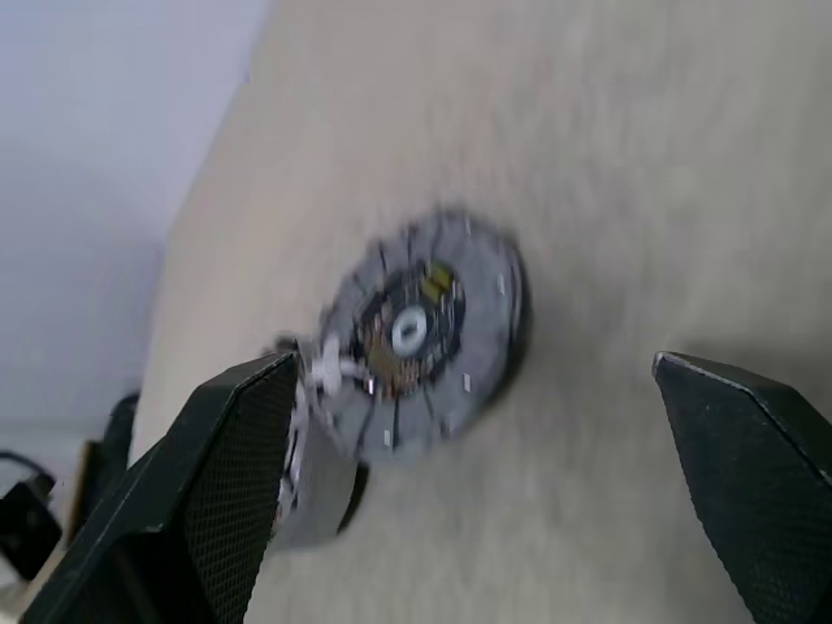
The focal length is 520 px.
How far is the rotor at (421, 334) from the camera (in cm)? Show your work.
Physical span ≈ 8.5 cm
Opposite edges: (338, 445), (498, 232)
Span in pixels = √((498 − 338)² + (445 − 232)²) = 266 px
Distance from the camera = focal length × physical span / span in pixels = 520 × 8.5 / 266 = 16.6 cm
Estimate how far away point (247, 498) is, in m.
0.074
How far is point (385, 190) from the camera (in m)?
0.233
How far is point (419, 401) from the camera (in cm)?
14.8
